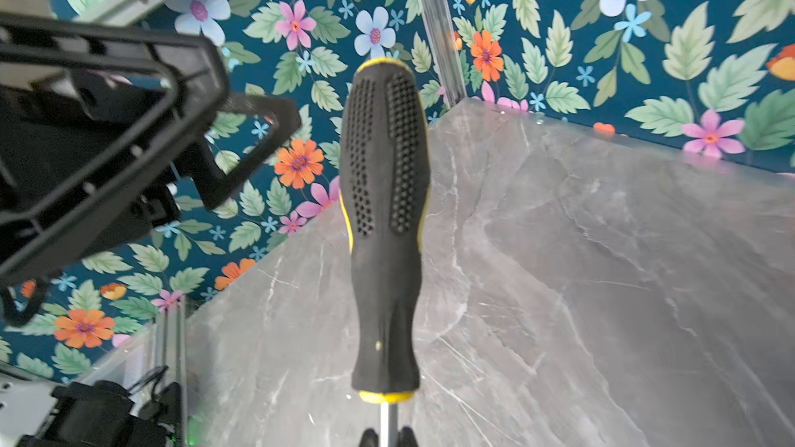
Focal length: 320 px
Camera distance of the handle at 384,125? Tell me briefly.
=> 8.2 cm, roughly.
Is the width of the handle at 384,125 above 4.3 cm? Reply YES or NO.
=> NO.
